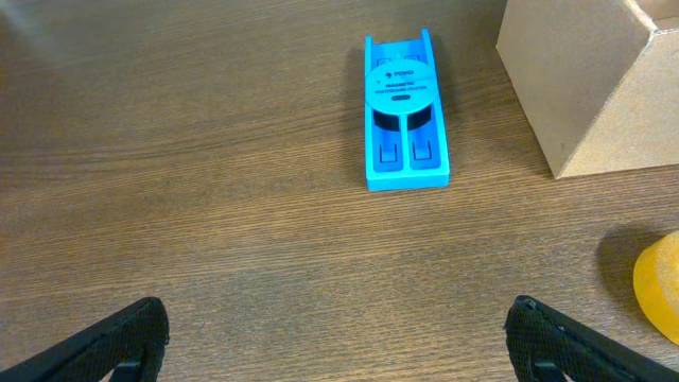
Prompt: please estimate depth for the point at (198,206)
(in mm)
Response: About 252mm.

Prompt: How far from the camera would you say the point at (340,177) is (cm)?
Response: Close to 24.4cm.

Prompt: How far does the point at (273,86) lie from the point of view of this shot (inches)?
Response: Close to 12.0in.

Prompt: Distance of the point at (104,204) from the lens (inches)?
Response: Close to 10.5in.

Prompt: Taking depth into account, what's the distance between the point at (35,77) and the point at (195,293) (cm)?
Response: It comes to 34.7cm.

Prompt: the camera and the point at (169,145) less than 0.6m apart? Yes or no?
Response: Yes.

